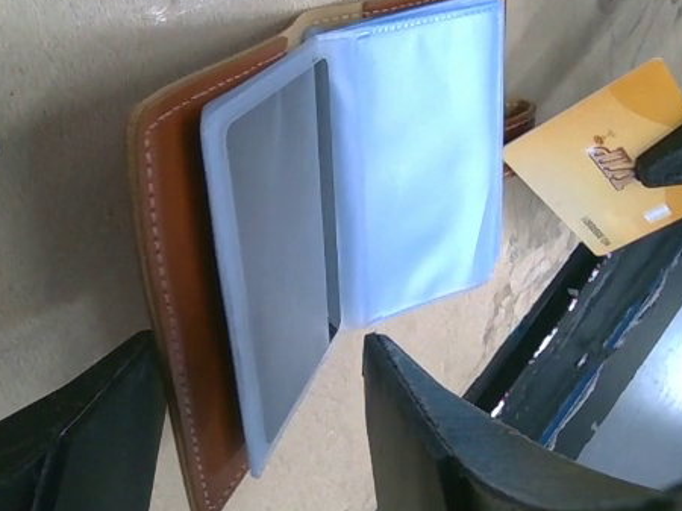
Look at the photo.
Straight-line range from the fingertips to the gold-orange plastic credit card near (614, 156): 14.9 cm.
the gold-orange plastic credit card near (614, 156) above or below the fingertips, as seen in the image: Above.
